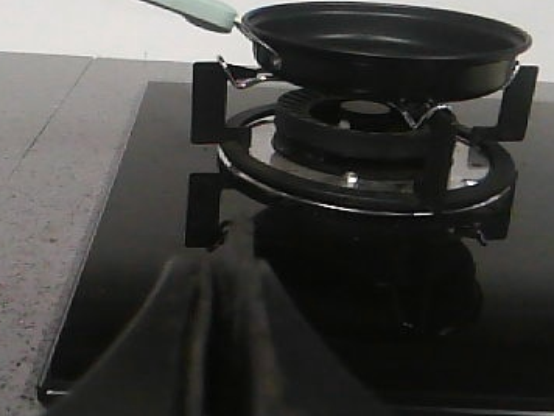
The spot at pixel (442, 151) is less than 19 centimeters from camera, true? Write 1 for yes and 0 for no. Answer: 0
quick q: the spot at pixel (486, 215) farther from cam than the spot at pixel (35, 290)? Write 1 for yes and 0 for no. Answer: 1
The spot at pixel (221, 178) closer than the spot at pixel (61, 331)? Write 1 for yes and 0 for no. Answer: 0
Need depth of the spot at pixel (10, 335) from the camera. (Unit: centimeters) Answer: About 29.0 centimeters.
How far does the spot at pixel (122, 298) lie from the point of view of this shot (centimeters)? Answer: Close to 31.7 centimeters.
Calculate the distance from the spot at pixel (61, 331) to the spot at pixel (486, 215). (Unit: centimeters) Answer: 24.0 centimeters or so.
